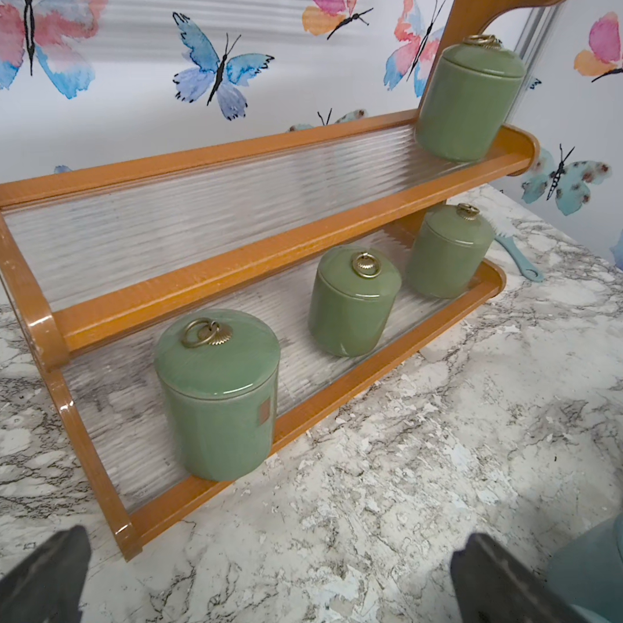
Quick one: is the sage canister seen at 217,351 under 0.1 meters wide? Return a boolean.
True
Quick one: is the green canister seen at 357,286 under 0.048 meters wide? Return a boolean.
False
